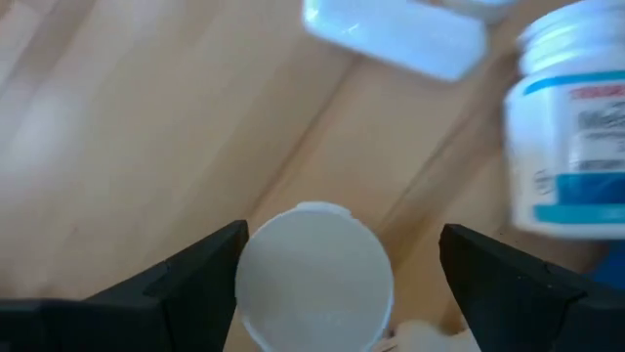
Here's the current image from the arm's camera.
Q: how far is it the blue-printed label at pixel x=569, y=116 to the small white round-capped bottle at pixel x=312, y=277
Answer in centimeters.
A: 10.3 centimeters
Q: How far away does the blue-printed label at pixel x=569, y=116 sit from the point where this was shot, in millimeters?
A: 108 millimeters
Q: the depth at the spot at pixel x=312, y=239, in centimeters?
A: 9.0 centimeters
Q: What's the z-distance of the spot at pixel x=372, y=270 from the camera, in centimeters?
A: 8.8 centimeters
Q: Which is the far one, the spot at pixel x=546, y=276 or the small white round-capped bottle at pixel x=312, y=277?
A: the small white round-capped bottle at pixel x=312, y=277
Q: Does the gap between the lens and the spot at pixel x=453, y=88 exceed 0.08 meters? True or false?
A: true
